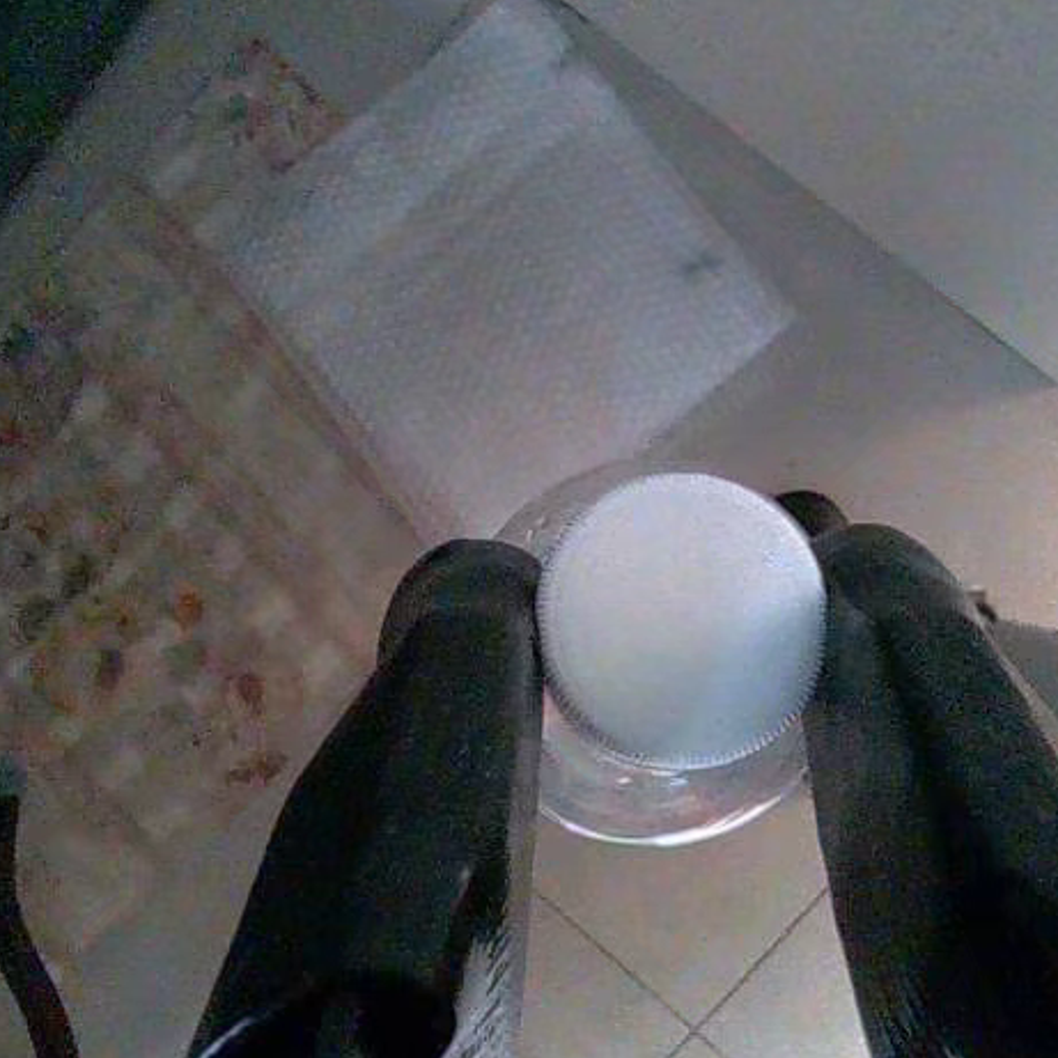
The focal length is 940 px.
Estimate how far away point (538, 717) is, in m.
0.086
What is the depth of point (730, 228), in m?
0.600
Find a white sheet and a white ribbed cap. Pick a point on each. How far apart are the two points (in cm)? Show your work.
White sheet: pixel (483, 276), depth: about 62.3 cm
White ribbed cap: pixel (680, 618), depth: about 8.6 cm
Offset across the image: about 20.1 cm
Depth offset = 62.3 - 8.6 = 53.7 cm
Total distance = sqrt(offset across the image^2 + depth offset^2) = sqrt(20.1^2 + 53.7^2) = 57.3 cm
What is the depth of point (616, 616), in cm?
8.7
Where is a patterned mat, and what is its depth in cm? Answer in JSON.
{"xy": [69, 554], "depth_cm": 68.8}
